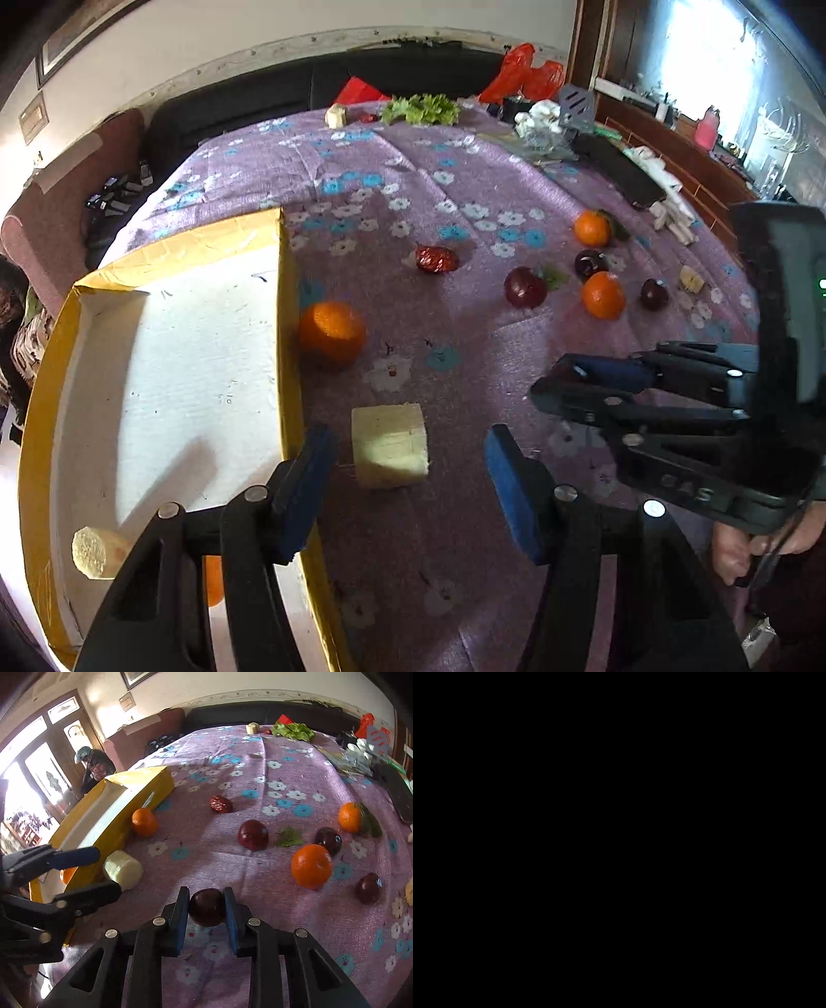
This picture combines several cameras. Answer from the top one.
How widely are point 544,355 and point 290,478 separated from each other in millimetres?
160

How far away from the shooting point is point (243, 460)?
0.140 metres

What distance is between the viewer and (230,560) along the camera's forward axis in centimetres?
4.8

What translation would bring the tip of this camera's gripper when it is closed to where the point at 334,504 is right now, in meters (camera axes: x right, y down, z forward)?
(-0.036, 0.039, 0.004)

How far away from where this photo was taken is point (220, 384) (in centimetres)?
16.3

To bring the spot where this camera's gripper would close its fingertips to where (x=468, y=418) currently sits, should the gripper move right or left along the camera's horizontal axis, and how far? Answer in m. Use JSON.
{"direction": "right", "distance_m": 0.030}

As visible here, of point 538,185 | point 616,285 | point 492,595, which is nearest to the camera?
point 492,595

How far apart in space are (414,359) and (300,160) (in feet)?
1.079

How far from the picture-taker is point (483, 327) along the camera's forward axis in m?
0.195

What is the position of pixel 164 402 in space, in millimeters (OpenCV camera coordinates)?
(-155, 35, 153)

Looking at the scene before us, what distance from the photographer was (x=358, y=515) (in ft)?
0.432

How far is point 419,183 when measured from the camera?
11.45 inches

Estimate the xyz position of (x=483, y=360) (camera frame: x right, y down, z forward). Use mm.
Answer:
(42, 7, 182)

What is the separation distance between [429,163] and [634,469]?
364 mm

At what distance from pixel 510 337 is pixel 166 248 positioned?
26.4 cm

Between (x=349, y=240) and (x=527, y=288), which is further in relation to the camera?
(x=349, y=240)

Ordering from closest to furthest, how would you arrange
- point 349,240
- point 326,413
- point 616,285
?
1. point 326,413
2. point 616,285
3. point 349,240

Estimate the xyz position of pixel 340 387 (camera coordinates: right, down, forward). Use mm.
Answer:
(-38, 22, 170)

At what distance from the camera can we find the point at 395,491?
139 millimetres

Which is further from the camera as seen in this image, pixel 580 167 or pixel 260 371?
pixel 580 167

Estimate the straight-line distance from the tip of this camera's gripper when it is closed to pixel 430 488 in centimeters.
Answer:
3.5

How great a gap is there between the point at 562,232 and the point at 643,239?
0.380ft

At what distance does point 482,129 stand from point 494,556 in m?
0.543

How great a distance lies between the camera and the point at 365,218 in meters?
0.257

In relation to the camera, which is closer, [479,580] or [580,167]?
[479,580]

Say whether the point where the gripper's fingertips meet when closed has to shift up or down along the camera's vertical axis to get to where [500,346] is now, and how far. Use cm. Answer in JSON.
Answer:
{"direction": "up", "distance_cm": 3.5}

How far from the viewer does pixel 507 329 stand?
0.195 meters
